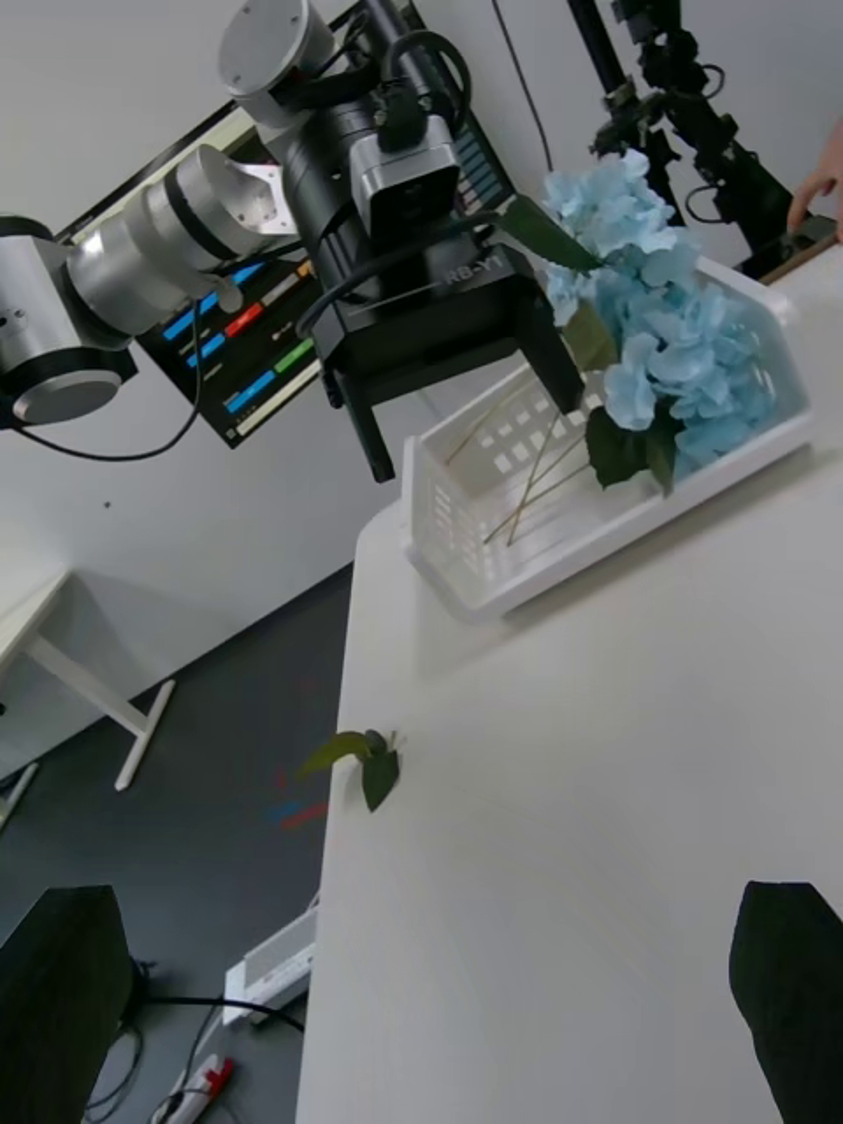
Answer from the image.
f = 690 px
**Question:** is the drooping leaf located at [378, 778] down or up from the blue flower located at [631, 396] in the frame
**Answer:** down

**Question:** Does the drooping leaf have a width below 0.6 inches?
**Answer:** no

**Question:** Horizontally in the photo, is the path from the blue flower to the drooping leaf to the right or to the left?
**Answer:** left

